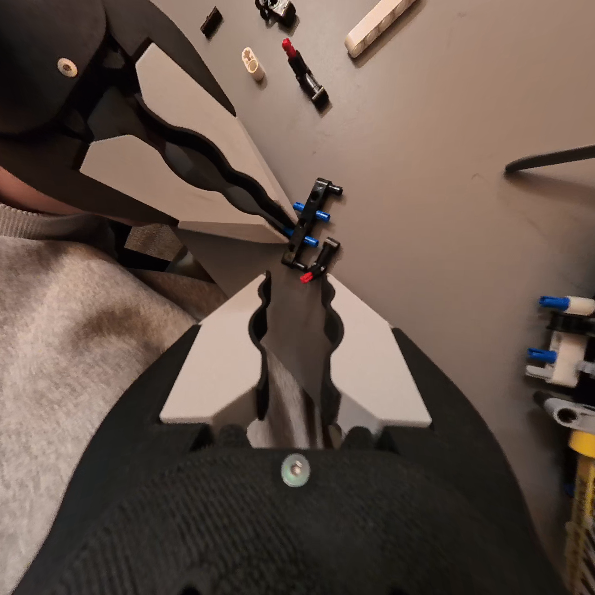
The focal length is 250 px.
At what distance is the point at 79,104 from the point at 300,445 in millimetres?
247

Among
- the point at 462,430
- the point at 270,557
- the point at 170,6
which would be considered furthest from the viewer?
the point at 170,6

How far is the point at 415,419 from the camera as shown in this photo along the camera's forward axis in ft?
0.206

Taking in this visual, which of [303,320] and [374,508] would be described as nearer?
[374,508]

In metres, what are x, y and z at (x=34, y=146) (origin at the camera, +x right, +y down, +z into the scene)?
(-0.101, -0.058, 0.096)

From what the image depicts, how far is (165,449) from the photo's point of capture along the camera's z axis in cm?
5.7

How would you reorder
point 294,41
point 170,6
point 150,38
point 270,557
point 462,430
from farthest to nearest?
point 170,6
point 294,41
point 150,38
point 462,430
point 270,557

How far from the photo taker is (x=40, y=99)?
9.2 cm

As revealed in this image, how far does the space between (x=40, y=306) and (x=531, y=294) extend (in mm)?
269

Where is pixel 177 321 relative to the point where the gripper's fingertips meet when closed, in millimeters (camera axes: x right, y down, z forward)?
(-84, 31, 22)

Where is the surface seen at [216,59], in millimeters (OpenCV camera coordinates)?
(-54, -159, 167)

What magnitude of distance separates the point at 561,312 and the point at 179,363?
0.495 ft

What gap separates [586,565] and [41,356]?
256 millimetres

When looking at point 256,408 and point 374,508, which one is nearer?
point 374,508

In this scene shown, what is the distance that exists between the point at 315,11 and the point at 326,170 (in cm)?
8.6

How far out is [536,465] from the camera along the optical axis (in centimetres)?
12.6

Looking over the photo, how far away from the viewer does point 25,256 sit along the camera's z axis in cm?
16.0

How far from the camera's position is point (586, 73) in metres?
0.104

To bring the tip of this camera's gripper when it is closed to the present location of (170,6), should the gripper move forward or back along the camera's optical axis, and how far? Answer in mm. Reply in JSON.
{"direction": "forward", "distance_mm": 22}

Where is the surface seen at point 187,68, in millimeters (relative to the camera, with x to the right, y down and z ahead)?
(-49, -102, 111)

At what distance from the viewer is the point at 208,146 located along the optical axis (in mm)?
122

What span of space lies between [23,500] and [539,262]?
0.248 meters

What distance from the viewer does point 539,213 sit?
0.377 feet

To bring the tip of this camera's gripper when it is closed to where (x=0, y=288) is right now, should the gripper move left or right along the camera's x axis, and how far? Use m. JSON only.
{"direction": "left", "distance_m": 0.173}

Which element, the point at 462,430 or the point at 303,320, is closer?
the point at 462,430

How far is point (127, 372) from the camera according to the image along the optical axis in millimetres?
142

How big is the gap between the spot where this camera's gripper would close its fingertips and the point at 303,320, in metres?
0.033
